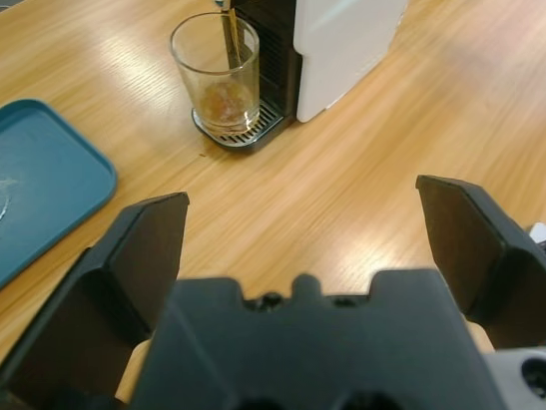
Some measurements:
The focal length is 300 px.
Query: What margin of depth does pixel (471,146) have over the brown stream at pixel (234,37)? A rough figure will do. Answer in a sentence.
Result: Seen from the camera, pixel (471,146) lies further off than the brown stream at pixel (234,37) by about 7 cm.
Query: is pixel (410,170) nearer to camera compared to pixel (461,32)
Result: Yes.
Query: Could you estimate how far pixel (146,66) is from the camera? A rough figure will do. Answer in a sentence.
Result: The camera is separated from pixel (146,66) by 39 cm.
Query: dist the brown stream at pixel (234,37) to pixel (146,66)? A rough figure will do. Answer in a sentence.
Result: A string stretched from the brown stream at pixel (234,37) to pixel (146,66) would measure 16 cm.
